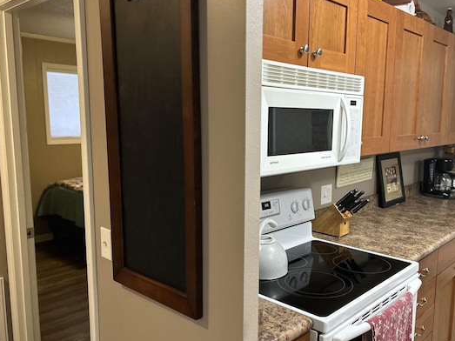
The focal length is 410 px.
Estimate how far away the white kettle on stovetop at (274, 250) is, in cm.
159.2
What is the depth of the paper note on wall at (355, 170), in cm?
265.2
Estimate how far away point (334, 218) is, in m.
2.197
